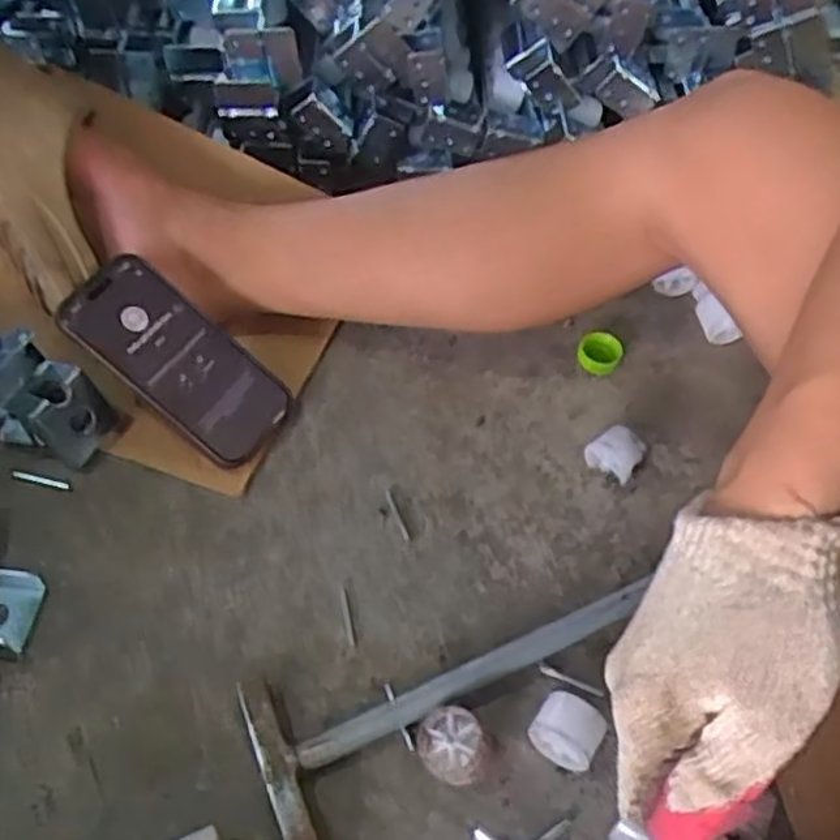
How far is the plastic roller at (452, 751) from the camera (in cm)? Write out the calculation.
Edges: (452, 705), (452, 786)
True size across the view ~ 4.2 cm
Apparent size = 786 - 705 = 81 px
Focal length ~ 870 px
Distance from the camera = focal length * true size / apparent size = 870 * 4.2 / 81 = 45.1 cm
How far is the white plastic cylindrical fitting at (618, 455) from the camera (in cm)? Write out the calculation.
Edges: (630, 428), (600, 472)
True size across the view ~ 3.5 cm
Apparent size = sqrt((630 - 600)**2 + (472 - 428)**2) = 53 px
Distance from the camera = focal length * true size / apparent size = 870 * 3.5 / 53 = 57.5 cm
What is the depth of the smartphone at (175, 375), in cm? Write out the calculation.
Edges: (84, 283), (268, 443)
True size across the view ~ 15.8 cm
Apparent size = sqrt((268 - 84)**2 + (443 - 283)**2) = 244 px
Distance from the camera = focal length * true size / apparent size = 870 * 15.8 / 244 = 56.3 cm
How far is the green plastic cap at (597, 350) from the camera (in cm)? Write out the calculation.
Edges: (576, 352), (624, 352)
True size across the view ~ 3.5 cm
Apparent size = 624 - 576 = 48 px
Distance from the camera = focal length * true size / apparent size = 870 * 3.5 / 48 = 63.4 cm
